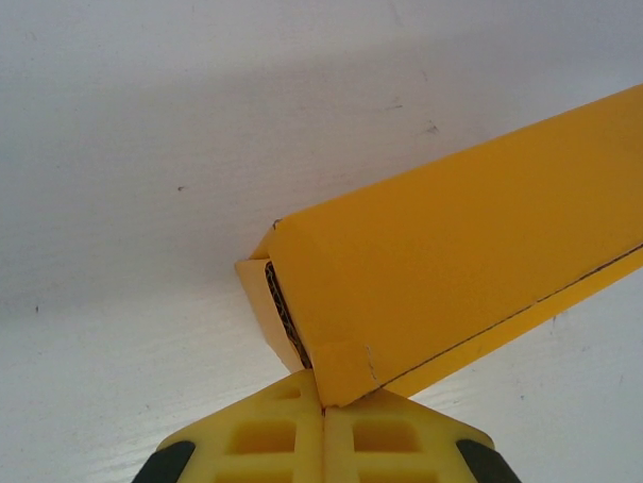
[request] Estimate the camera's range to the point at 612,233.
[reply] 3.9 inches
[request] How far does the camera sit from the paper box at pixel 464,238?
[reply] 3.7 inches
[request] Estimate the distance between the camera and the point at 312,425.
[reply] 2.7 inches
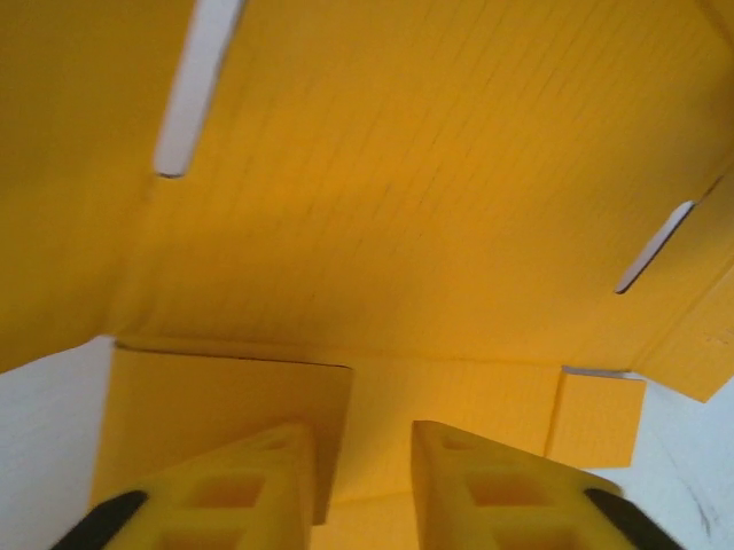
[request] Estimate the camera's range to the paper box at pixel 436,206.
[reply] 4.0 inches
[request] How far does the camera sit from the point at 227,476?
[reply] 2.8 inches
[request] Estimate the distance between the camera and the little white table at pixel 46,384.
[reply] 4.2 inches
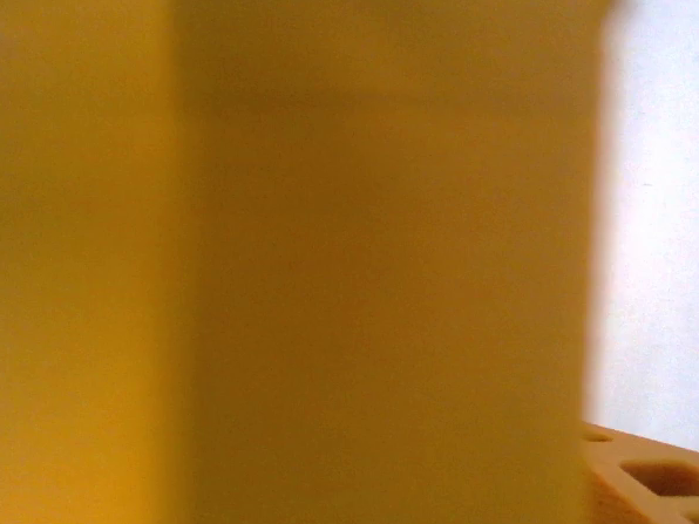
[request] Estimate the camera's range to the point at 629,386.
[reply] 6.4 inches
[request] How far does the camera sit from the point at 630,67?
[reply] 5.4 inches
[request] Estimate the distance between the camera and the point at 637,450.
[reply] 2.9 inches
